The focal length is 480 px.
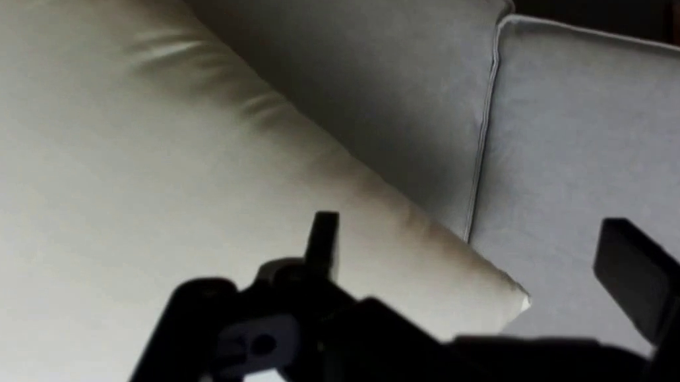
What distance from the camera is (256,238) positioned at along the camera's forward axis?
9.49 inches

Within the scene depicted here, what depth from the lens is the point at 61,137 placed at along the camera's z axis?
0.762 ft

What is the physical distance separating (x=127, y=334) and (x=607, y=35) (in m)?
0.426

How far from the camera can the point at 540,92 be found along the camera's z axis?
0.393m

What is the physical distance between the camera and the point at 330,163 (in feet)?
0.839

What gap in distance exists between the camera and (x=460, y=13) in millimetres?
395

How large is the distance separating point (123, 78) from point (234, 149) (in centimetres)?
6.2

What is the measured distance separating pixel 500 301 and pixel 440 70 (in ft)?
0.658

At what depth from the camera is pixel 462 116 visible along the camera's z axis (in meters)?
0.388

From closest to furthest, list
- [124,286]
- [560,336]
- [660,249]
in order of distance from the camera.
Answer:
[660,249], [124,286], [560,336]

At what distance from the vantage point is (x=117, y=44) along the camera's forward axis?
9.45 inches

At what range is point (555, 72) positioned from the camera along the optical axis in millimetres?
395

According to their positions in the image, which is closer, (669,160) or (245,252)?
(245,252)

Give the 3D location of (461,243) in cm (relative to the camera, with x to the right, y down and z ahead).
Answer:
(7.1, 3.0, 27.7)

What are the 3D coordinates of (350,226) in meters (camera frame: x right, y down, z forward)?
(0.006, 0.018, 0.250)

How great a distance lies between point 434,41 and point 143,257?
0.917 ft

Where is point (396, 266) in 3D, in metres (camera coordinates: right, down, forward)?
(0.030, 0.040, 0.254)

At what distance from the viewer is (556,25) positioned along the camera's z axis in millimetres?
398

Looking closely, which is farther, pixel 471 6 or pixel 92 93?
pixel 471 6

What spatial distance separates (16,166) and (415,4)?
302mm

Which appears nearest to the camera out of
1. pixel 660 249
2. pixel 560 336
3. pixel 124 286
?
pixel 660 249

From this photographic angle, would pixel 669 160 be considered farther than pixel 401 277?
Yes
